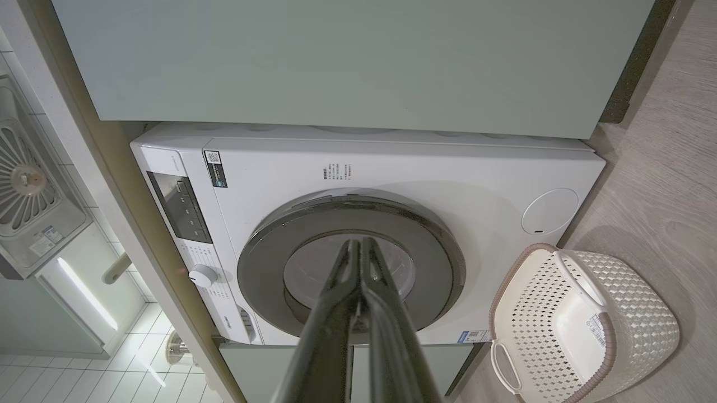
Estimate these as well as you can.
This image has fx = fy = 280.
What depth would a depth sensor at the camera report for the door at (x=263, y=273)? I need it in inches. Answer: 22.9
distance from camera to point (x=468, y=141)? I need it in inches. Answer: 18.4
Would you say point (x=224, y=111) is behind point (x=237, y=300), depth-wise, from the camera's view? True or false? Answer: false
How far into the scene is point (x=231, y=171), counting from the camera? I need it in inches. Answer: 18.3
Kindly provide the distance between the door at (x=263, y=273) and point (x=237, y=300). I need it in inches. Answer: 6.6
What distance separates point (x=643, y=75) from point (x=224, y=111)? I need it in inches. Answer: 26.8
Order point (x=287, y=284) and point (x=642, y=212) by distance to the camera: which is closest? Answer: point (x=642, y=212)
